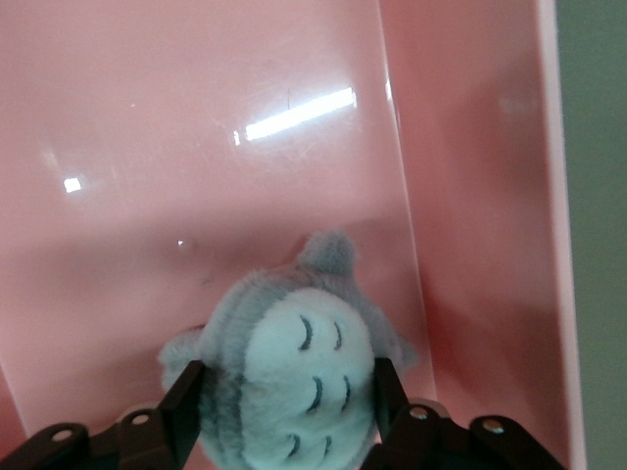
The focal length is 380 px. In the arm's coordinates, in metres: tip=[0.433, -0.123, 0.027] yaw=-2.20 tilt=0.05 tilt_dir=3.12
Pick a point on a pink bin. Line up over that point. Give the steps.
Pink bin: pixel (183, 137)
Where the gripper would land: (290, 374)
Error right in the image: about -0.048 m
Error up in the image: about 0.103 m
Image right, in the arm's axes = (cos(yaw), sin(yaw)) = (cos(-2.20), sin(-2.20)) = (-0.589, -0.808)
Image up, in the arm's axes = (-sin(yaw), cos(yaw)) = (0.808, -0.589)
Move = error right * image right + error up * image up = -0.048 * (-0.589, -0.808) + 0.103 * (0.808, -0.589) = (0.111, -0.022) m
Target = tip + move = (0.433, -0.123) + (0.111, -0.022) = (0.544, -0.145) m
Distance to move = sqrt(0.111^2 + (-0.022)^2) = 0.113 m
Lined up before moving (within 0.02 m)? 0.113 >= 0.02, so no
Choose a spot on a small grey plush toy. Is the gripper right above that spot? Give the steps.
Small grey plush toy: pixel (290, 343)
Where the gripper would land: (290, 374)
Error right in the image: about 0.001 m
Error up in the image: about 0.028 m
Image right, in the arm's axes = (cos(yaw), sin(yaw)) = (cos(-2.20), sin(-2.20)) = (-0.589, -0.808)
Image up, in the arm's axes = (-sin(yaw), cos(yaw)) = (0.808, -0.589)
Move = error right * image right + error up * image up = 0.001 * (-0.589, -0.808) + 0.028 * (0.808, -0.589) = (0.022, -0.017) m
Target = tip + move = (0.433, -0.123) + (0.022, -0.017) = (0.455, -0.140) m
Distance to move = sqrt(0.022^2 + (-0.017)^2) = 0.028 m
Lined up (within 0.02 m)? 0.028 >= 0.02, so no
